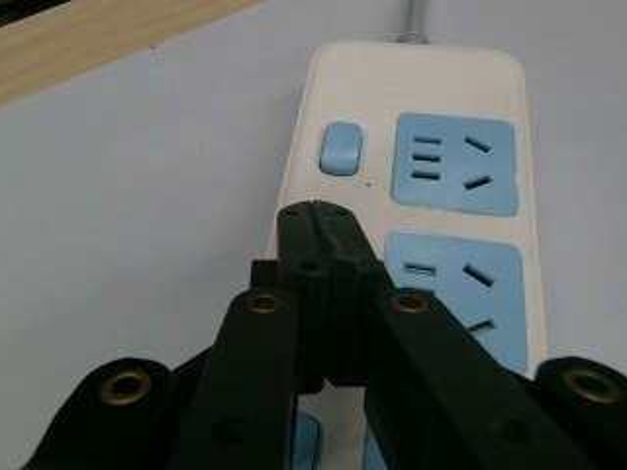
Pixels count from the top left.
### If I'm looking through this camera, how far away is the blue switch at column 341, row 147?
5.1 inches.

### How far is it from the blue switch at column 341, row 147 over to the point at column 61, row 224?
Best guess: 4.4 inches.

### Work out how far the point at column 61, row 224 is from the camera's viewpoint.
About 6.2 inches from the camera.

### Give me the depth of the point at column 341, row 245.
It's roughly 3.4 inches from the lens.

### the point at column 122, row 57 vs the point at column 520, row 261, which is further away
That would be the point at column 122, row 57.

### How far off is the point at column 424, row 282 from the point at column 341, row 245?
1.3 inches

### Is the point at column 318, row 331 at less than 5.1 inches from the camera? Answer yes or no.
Yes

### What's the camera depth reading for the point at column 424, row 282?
4.4 inches or so.

